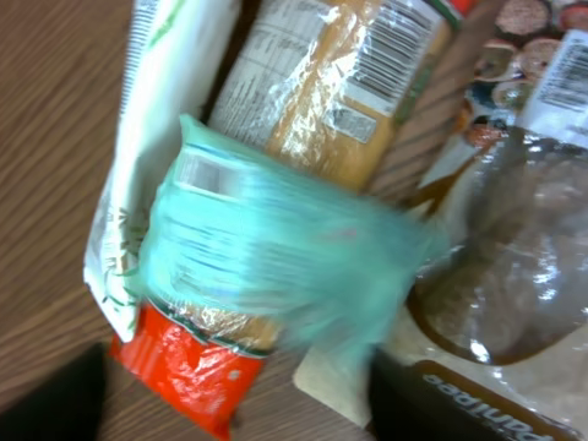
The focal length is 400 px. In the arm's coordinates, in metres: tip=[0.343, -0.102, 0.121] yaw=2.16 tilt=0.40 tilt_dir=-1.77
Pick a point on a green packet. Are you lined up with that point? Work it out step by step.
Green packet: pixel (267, 245)
Spot straight below the gripper: (288, 275)
Offset right in the picture ≈ -0.008 m
Offset up in the picture ≈ 0.013 m
Picture right, in the arm's axes = (cos(yaw), sin(yaw)) = (cos(2.16), sin(2.16)) = (-0.556, 0.831)
Picture up, in the arm's axes = (-sin(yaw), cos(yaw)) = (-0.831, -0.556)
Move = offset right * picture right + offset up * picture up = -0.008 * (-0.556, 0.831) + 0.013 * (-0.831, -0.556) = (-0.006, -0.014) m
Target = tip + move = (0.343, -0.102) + (-0.006, -0.014) = (0.337, -0.116) m
Distance to move = sqrt((-0.006)^2 + (-0.014)^2) = 0.015 m
Lined up (within 0.02 m)? 0.015 < 0.02, so yes
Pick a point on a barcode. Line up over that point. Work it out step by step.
Barcode: pixel (586, 65)
Spot straight below the gripper: (288, 275)
Offset right in the picture ≈ 0.109 m
Offset up in the picture ≈ 0.086 m
Picture right, in the arm's axes = (cos(yaw), sin(yaw)) = (cos(2.16), sin(2.16)) = (-0.556, 0.831)
Picture up, in the arm's axes = (-sin(yaw), cos(yaw)) = (-0.831, -0.556)
Move = offset right * picture right + offset up * picture up = 0.109 * (-0.556, 0.831) + 0.086 * (-0.831, -0.556) = (-0.132, 0.043) m
Target = tip + move = (0.343, -0.102) + (-0.132, 0.043) = (0.211, -0.059) m
Distance to move = sqrt((-0.132)^2 + 0.043^2) = 0.139 m
Lined up before the move (within 0.02 m)? 0.139 >= 0.02, so no
